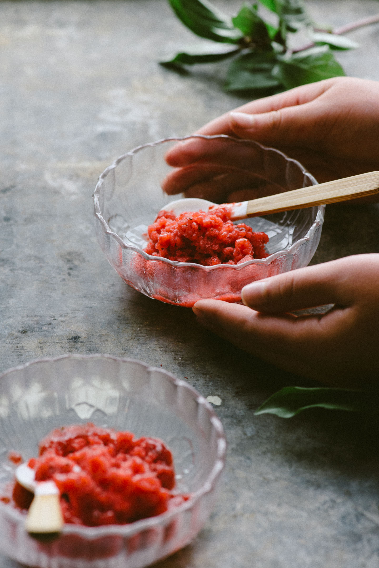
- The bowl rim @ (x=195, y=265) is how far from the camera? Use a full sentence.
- From the viewpoint of this photo, the bowl rim @ (x=195, y=265) is 42.0 centimetres away.
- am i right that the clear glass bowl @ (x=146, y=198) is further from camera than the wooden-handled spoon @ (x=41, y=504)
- Yes.
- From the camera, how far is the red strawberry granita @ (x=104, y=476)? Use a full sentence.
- The depth of the red strawberry granita @ (x=104, y=476) is 33.9 centimetres.
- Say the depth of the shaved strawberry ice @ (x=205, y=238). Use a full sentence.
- Relative to the camera, the shaved strawberry ice @ (x=205, y=238) sits at a depth of 45.1 centimetres.
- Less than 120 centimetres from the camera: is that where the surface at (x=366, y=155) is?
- Yes.
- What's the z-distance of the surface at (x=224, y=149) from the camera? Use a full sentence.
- The surface at (x=224, y=149) sits 52.1 centimetres from the camera.
